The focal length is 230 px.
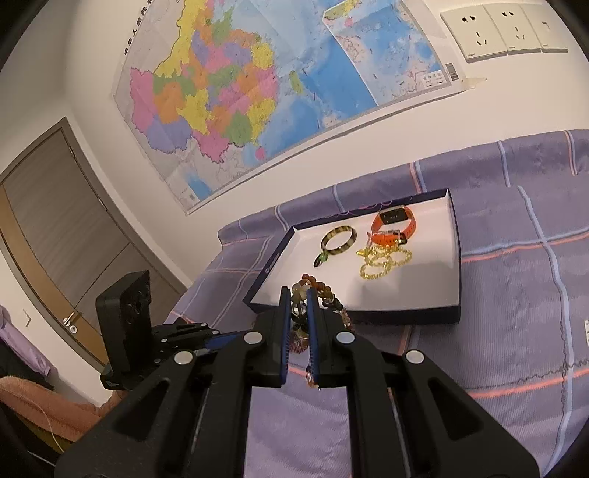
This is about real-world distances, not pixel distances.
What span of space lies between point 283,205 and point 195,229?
1.798 ft

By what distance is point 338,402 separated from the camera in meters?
0.169

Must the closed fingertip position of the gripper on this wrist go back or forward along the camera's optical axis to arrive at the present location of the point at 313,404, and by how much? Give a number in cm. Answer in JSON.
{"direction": "forward", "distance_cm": 5.0}

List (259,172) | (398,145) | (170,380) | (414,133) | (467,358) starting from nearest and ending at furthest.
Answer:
(170,380)
(467,358)
(414,133)
(398,145)
(259,172)

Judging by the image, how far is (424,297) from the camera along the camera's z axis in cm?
20.4

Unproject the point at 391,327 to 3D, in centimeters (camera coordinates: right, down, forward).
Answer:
(9.6, 9.2, 20.4)

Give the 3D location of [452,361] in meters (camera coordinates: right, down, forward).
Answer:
(0.132, 0.106, 0.136)

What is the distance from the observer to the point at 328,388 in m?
0.186

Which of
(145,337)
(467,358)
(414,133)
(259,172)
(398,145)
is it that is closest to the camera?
(467,358)

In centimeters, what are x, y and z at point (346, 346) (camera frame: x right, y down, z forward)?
(1.7, 3.7, 6.9)

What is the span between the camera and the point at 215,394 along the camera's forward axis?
0.151ft

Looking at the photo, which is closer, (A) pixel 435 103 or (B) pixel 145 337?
(B) pixel 145 337

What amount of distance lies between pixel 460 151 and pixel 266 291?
0.408 metres

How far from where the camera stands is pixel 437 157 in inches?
12.23

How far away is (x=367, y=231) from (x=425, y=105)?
0.766ft

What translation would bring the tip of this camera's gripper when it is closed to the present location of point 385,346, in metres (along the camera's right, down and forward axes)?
(0.086, 0.071, 0.062)

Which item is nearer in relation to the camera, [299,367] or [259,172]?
[299,367]

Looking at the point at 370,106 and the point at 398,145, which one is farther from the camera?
the point at 398,145

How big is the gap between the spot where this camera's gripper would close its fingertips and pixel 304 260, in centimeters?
26.0

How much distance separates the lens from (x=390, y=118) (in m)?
0.319

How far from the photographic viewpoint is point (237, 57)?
33.3 cm

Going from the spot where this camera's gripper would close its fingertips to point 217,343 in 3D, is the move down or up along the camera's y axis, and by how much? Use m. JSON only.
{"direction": "down", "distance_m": 0.072}

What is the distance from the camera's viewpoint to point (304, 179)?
1.612 ft

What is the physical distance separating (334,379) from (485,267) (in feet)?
0.722

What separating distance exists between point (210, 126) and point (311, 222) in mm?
358

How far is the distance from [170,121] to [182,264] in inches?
41.82

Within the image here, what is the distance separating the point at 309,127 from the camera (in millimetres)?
397
